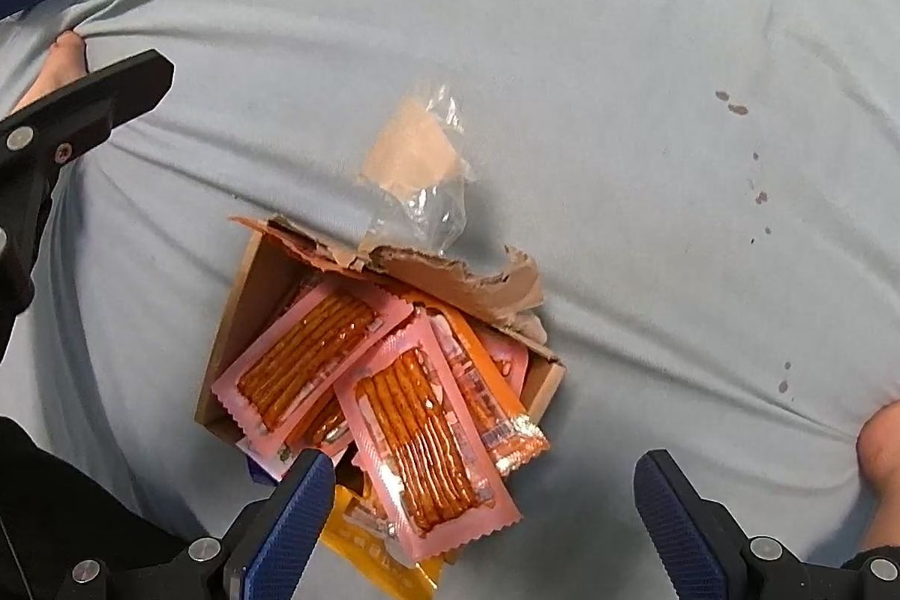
Dragging the pink snack pack at (283, 354) to the right in the image: away from the centre or toward the centre?

toward the centre

If the pink snack pack at (283, 354) and the orange snack pack at (441, 493) swapped places, which way would the pink snack pack at (283, 354) have to move across the image, right or left?

right

